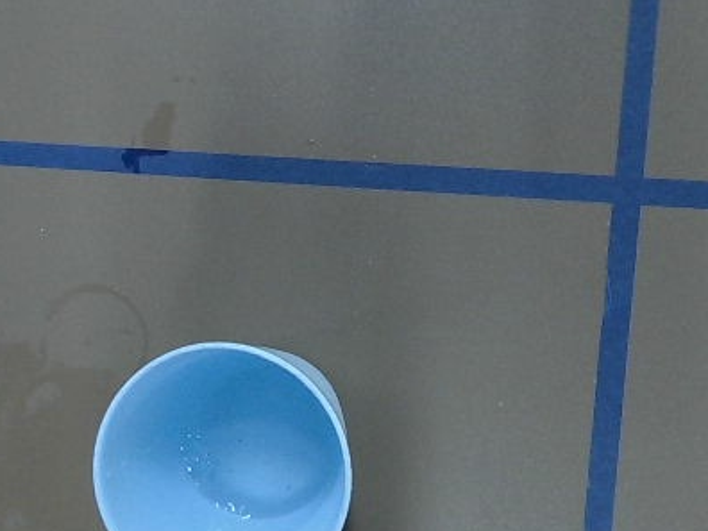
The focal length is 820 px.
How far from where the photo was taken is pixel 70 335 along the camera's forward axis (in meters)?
0.327

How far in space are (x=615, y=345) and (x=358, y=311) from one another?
0.096 m

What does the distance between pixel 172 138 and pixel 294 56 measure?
0.058m

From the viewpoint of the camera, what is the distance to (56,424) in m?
0.328

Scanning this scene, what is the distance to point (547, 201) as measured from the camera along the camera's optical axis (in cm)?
31.4

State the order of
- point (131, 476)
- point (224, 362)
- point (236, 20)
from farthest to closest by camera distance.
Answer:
point (236, 20) > point (224, 362) > point (131, 476)

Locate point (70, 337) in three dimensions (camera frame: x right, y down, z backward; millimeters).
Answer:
(-115, 29, -327)

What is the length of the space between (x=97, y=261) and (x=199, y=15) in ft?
0.348

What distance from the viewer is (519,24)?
315 millimetres

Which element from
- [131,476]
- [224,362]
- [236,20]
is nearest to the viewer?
[131,476]

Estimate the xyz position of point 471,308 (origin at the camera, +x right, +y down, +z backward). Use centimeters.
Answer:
(4.4, 1.6, -31.6)

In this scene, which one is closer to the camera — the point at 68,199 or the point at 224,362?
the point at 224,362

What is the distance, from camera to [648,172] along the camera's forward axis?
1.021ft

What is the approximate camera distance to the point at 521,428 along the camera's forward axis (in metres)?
0.314

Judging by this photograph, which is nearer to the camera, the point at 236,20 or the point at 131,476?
the point at 131,476

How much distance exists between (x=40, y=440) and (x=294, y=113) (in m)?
0.168

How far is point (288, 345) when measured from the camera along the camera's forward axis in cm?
32.1

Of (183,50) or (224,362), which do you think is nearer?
(224,362)

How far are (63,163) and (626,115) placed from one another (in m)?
0.218

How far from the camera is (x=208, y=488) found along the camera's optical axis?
307 millimetres

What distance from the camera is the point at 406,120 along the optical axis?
31.7 cm

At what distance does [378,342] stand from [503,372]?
4.8cm

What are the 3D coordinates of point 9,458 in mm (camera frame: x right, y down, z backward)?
(-142, 80, -329)
